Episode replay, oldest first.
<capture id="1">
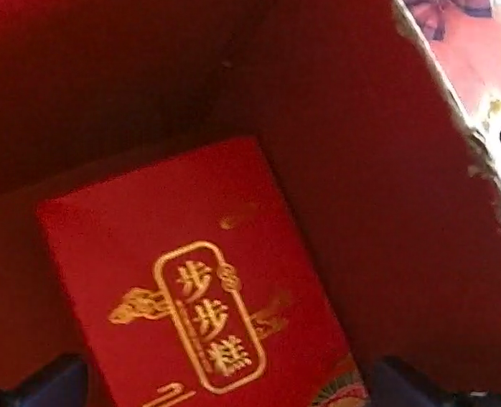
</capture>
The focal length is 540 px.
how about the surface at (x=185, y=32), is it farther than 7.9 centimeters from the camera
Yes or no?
Yes.
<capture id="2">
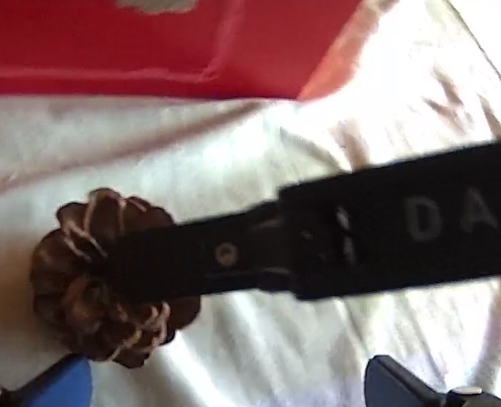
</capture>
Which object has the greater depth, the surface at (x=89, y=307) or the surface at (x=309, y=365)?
The surface at (x=309, y=365).
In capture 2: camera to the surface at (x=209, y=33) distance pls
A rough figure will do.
20 centimeters.
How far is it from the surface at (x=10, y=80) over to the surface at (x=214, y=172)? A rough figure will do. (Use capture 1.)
8 centimeters.
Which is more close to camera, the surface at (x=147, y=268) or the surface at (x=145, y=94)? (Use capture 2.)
The surface at (x=147, y=268).
